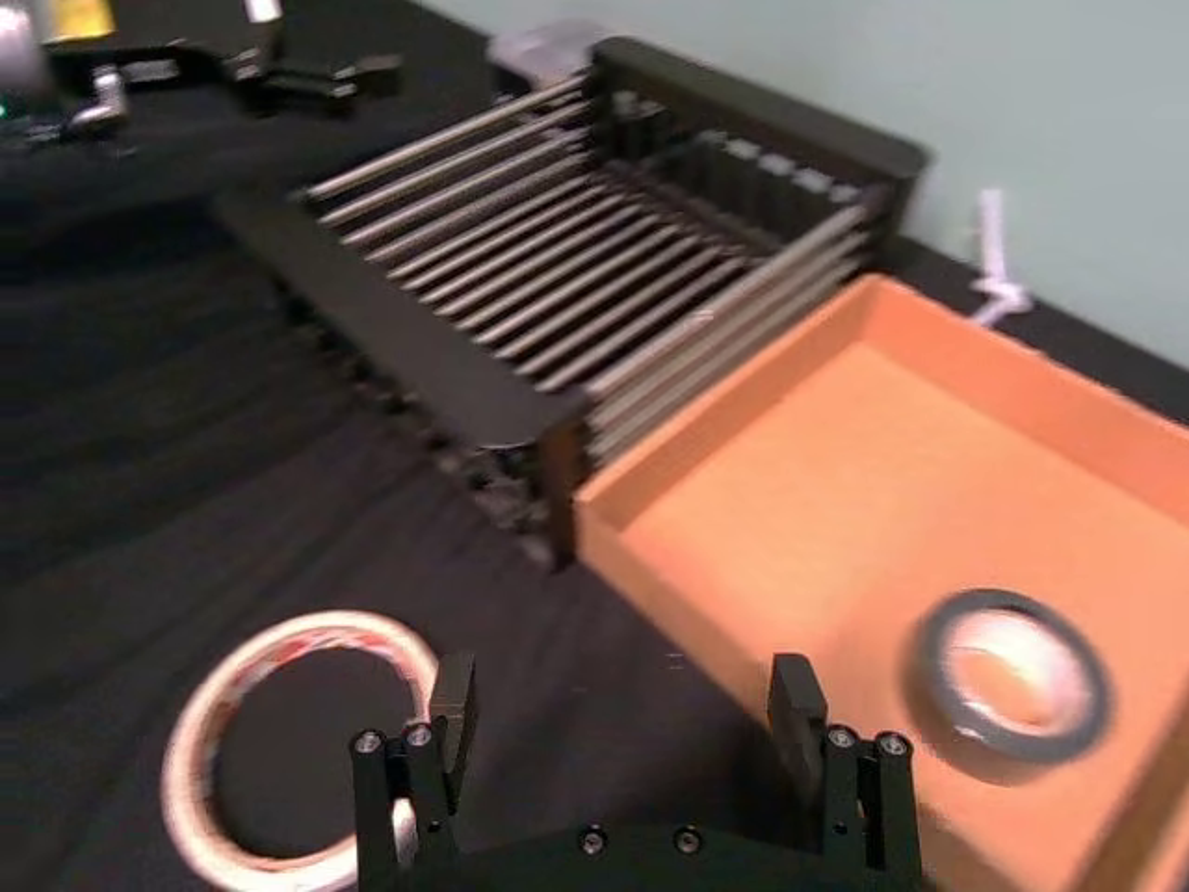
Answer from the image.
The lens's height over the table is 25.5 centimeters.
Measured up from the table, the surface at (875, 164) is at 8.7 centimeters.
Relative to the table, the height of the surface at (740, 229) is 2.0 centimeters.
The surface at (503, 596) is 0.0 centimeters above the table.
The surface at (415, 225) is 3.1 centimeters above the table.
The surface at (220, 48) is 13.0 centimeters above the table.
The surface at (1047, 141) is 7.4 centimeters above the table.
